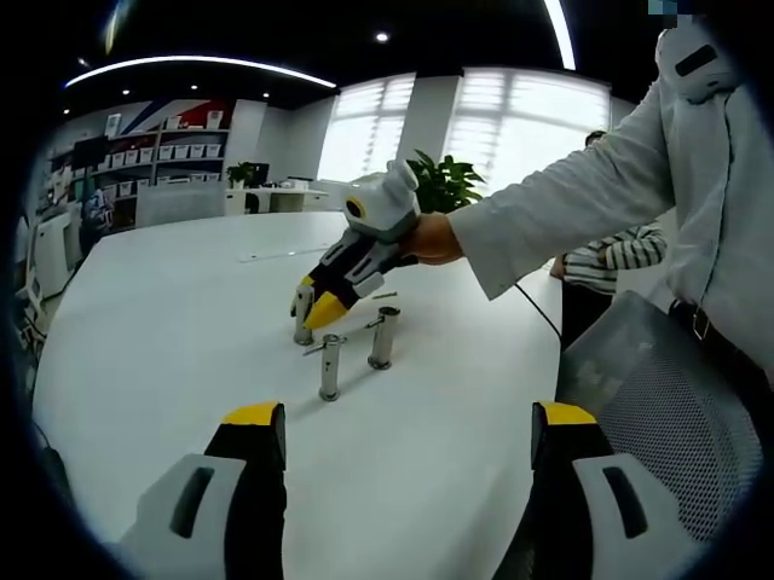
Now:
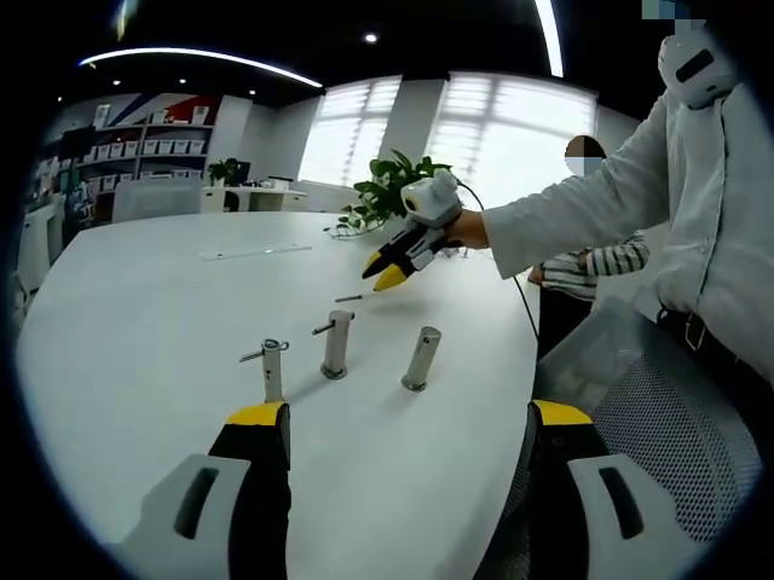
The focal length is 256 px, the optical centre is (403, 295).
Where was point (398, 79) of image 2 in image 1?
[412, 76]
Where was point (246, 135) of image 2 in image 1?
[262, 138]
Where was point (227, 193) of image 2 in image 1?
[248, 195]
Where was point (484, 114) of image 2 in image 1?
[500, 108]
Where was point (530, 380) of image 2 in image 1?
[553, 374]
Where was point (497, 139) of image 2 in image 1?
[514, 134]
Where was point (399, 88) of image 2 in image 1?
[414, 86]
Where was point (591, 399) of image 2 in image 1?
[609, 392]
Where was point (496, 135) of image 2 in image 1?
[513, 130]
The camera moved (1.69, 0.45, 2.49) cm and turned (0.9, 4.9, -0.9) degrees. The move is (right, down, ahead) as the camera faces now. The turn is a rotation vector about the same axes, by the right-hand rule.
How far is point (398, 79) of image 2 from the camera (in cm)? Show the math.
Match in image 1: (412, 76)
Lens distortion: too large to triangulate
Estimated depth ≈ 262.3 cm
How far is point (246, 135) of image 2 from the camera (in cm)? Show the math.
Match in image 1: (262, 138)
Lens distortion: too large to triangulate
Estimated depth ≈ 382.7 cm
